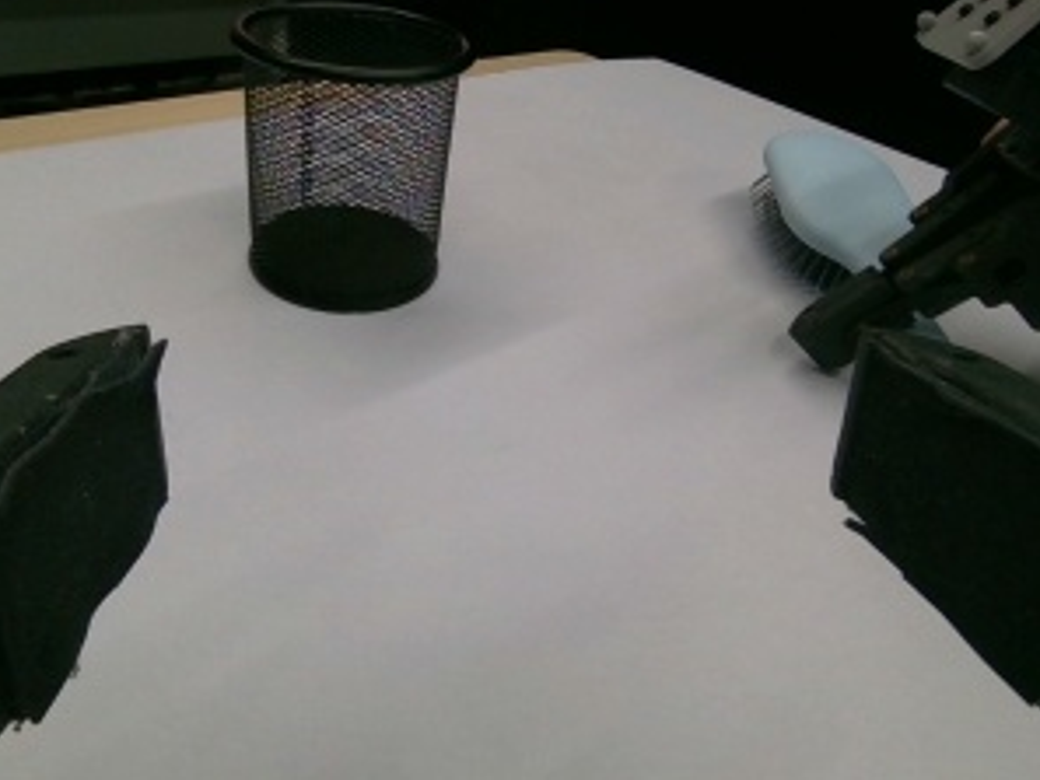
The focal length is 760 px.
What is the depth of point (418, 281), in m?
0.323
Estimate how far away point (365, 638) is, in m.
0.197
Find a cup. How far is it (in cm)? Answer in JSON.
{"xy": [376, 176], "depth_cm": 27.9}
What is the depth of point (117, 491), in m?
0.080
